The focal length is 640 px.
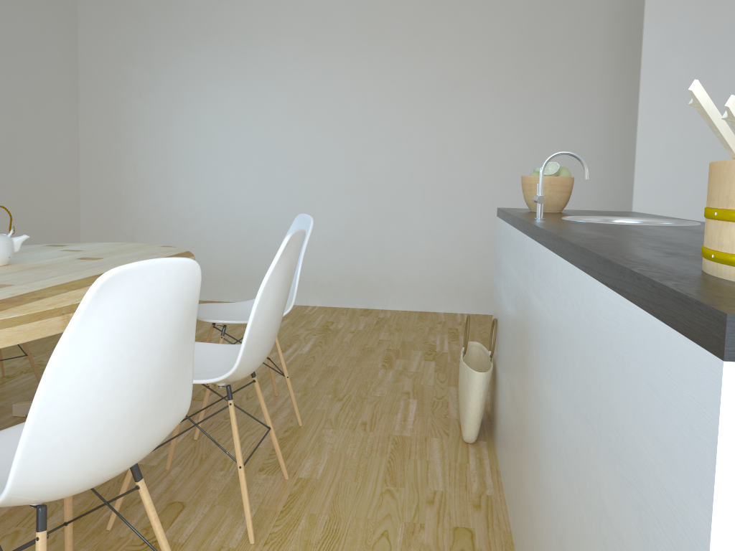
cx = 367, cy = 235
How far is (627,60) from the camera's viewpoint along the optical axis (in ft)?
16.0

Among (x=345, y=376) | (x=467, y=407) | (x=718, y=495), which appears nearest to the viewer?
(x=718, y=495)

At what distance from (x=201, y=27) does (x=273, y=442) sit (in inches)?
160

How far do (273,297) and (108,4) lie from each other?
177 inches

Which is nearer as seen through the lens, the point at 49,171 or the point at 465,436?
the point at 465,436

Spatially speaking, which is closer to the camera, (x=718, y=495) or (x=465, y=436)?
(x=718, y=495)

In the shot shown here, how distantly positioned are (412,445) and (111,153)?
4.06m

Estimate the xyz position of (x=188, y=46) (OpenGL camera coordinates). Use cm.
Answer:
(-149, 157, -530)

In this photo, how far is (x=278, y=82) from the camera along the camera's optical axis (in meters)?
5.23

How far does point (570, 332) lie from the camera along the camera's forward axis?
1159 millimetres

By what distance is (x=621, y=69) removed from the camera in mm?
4892

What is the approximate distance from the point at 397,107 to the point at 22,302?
12.7 ft

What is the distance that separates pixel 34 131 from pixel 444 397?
3.77 meters

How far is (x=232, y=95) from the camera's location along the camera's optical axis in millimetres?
5281

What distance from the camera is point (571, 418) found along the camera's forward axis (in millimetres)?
1120

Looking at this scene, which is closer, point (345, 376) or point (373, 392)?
point (373, 392)

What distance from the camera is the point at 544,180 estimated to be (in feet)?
8.04

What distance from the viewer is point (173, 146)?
5380 millimetres

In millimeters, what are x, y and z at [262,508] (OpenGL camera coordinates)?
(-337, -875, -2036)

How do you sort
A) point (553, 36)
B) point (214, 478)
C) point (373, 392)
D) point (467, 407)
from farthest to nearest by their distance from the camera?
point (553, 36), point (373, 392), point (467, 407), point (214, 478)

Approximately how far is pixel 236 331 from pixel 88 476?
3240mm

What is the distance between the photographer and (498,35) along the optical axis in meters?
4.98

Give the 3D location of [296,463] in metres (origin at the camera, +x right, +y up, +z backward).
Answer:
(-0.26, -0.85, -2.37)
